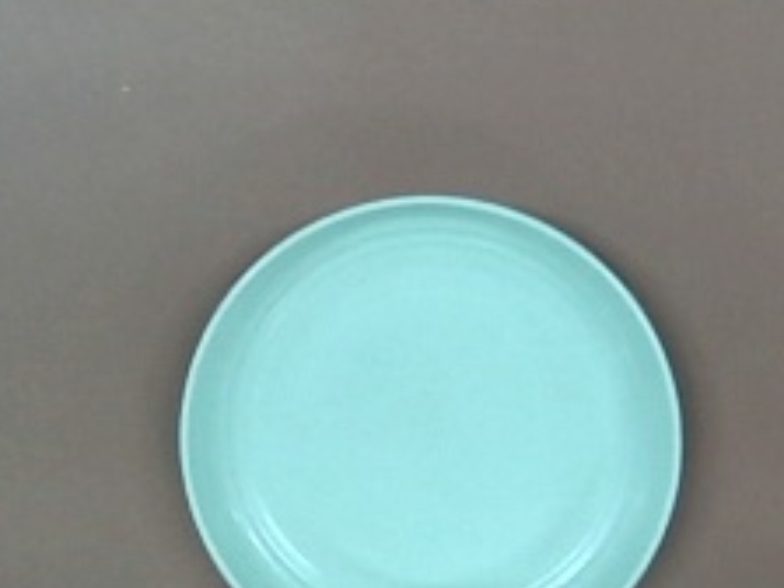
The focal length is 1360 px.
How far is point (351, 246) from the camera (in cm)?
53.9
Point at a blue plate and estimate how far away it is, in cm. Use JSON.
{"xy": [428, 393], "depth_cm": 55.2}
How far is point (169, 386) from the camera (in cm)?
56.3
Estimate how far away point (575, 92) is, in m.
0.542
